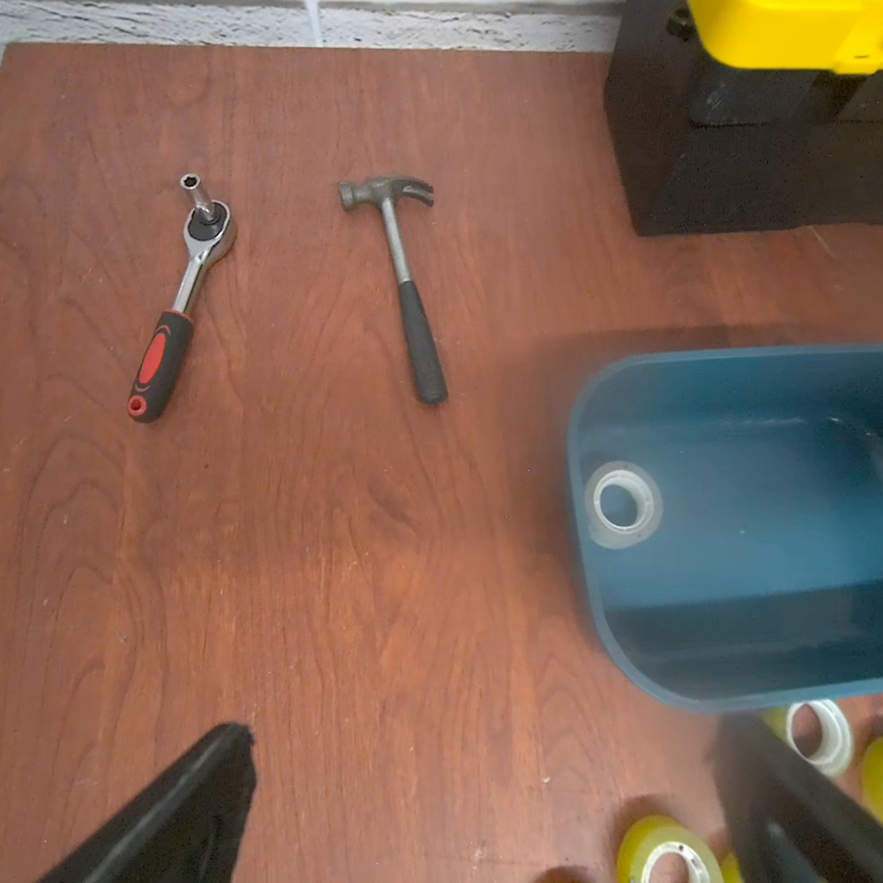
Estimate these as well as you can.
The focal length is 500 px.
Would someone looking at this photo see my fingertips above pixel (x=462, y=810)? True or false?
true
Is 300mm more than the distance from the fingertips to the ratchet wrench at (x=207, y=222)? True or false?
false
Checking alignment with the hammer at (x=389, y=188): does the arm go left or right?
left
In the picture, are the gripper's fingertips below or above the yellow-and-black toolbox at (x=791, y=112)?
below
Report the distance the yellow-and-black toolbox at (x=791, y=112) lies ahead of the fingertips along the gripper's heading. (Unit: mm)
254
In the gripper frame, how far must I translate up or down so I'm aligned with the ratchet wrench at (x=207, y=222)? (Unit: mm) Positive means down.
-67
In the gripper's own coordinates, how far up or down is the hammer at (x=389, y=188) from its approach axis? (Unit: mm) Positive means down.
-86
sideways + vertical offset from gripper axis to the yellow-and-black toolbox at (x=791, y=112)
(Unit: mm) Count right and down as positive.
163, -121
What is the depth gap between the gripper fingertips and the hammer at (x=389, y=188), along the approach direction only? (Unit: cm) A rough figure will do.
34
